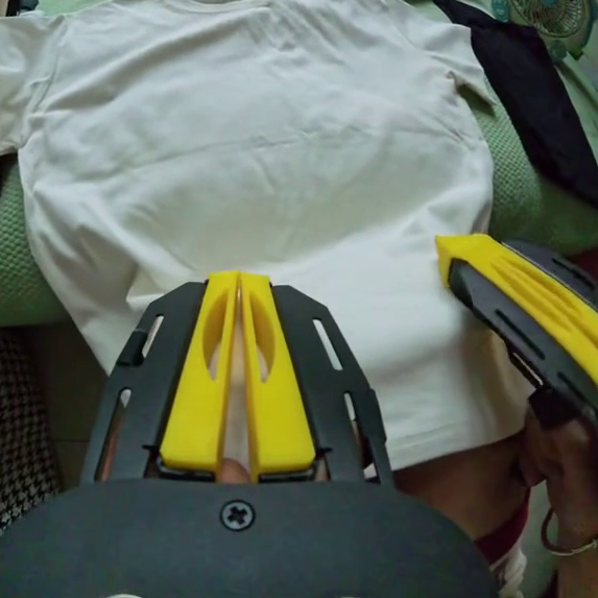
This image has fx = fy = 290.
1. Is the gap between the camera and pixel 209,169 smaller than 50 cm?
yep
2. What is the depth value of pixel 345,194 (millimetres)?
Somewhere near 228 mm.
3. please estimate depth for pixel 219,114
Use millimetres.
The camera is 209 mm from pixel 219,114.
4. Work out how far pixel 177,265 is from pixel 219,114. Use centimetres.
About 13.3 cm.
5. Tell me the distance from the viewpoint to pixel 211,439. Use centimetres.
About 6.3 cm from the camera.
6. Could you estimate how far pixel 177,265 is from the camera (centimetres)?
Looks like 20.5 cm.
